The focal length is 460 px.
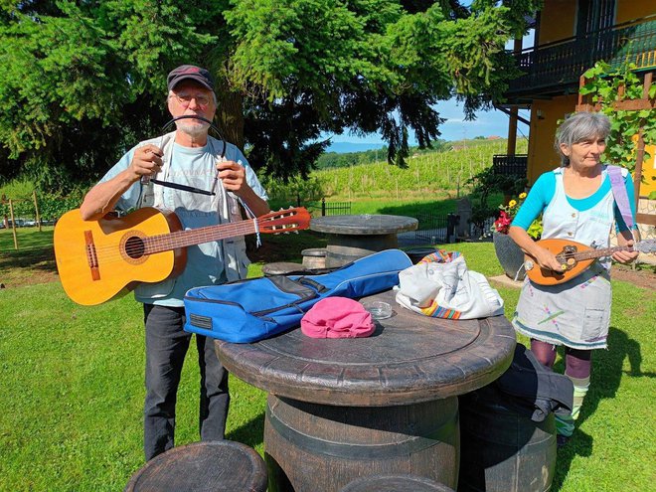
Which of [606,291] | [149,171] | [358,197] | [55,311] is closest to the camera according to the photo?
[149,171]

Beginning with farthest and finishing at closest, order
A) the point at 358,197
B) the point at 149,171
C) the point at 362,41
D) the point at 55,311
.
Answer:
the point at 358,197
the point at 362,41
the point at 55,311
the point at 149,171

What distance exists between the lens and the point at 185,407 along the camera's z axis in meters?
3.66

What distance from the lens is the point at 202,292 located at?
2.14 meters

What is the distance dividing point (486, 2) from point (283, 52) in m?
3.51

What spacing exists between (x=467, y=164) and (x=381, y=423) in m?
33.4

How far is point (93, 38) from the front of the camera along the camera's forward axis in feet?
19.4

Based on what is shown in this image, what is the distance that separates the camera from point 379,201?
80.5 feet

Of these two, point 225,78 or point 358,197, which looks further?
point 358,197

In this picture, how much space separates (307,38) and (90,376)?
5181mm

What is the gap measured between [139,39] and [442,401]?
6108 millimetres

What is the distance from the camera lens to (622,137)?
6.55 metres

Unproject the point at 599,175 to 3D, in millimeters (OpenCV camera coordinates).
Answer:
(1592, -413, 2672)

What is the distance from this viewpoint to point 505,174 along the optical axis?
14.8 meters

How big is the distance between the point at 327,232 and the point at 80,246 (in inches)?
105

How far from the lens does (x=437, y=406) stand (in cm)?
192

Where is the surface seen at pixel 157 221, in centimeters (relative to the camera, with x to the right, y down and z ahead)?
(-89, -13, 238)

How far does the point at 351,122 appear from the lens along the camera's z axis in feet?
38.1

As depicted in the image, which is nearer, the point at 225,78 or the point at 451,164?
the point at 225,78

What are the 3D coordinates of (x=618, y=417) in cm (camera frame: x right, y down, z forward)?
(216, 128, 338)

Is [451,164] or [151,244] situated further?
[451,164]

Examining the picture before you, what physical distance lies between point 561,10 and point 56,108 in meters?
13.8

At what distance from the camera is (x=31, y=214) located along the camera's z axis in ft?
74.6
